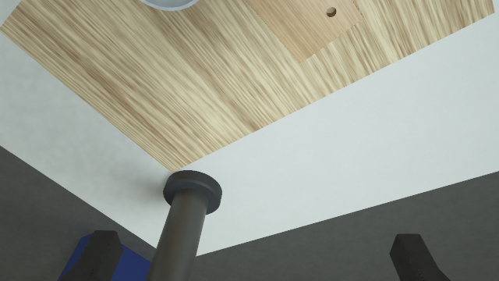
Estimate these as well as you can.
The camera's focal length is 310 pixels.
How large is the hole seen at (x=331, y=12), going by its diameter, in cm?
0.9 cm
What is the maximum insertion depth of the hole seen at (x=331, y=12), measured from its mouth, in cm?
1.0 cm
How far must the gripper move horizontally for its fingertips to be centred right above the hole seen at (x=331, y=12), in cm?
5.2 cm
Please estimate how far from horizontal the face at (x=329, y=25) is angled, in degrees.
0 deg
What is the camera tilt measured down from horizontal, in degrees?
48 deg
